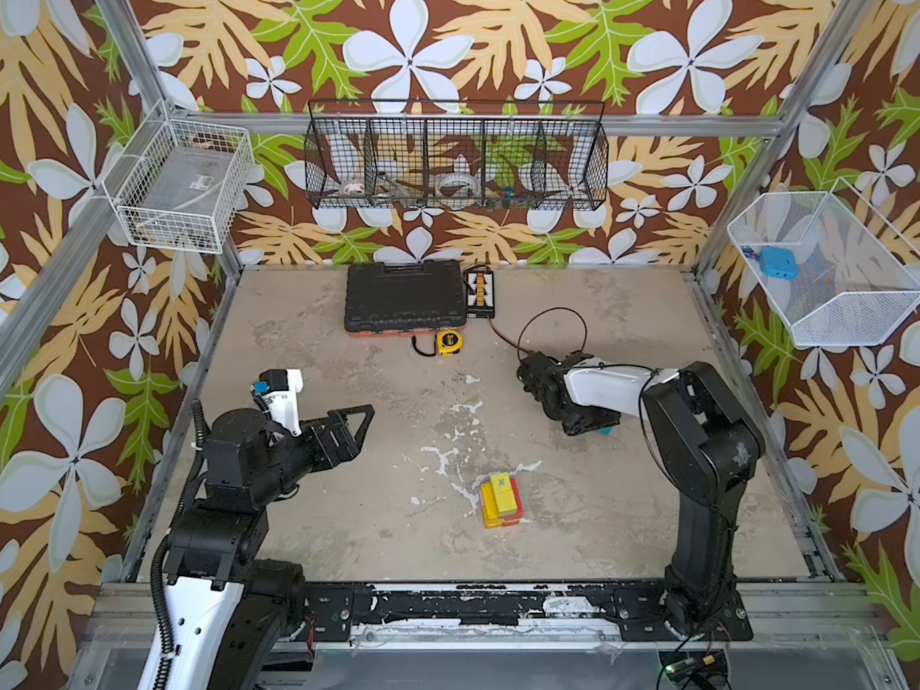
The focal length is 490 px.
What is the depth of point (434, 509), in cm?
86.3
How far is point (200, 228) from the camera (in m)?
0.792
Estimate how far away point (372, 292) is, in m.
1.118
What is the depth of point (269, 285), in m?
1.212
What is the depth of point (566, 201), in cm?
110.8
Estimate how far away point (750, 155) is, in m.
1.025
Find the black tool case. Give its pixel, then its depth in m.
(406, 296), 1.133 m
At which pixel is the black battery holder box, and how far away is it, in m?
(480, 285), 1.168 m
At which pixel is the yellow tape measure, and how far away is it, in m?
(450, 341), 1.057 m
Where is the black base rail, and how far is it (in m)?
(377, 611), 0.761 m
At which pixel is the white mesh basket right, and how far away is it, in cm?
(813, 259), 88.3 cm
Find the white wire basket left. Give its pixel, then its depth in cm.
(186, 180), 87.9 cm
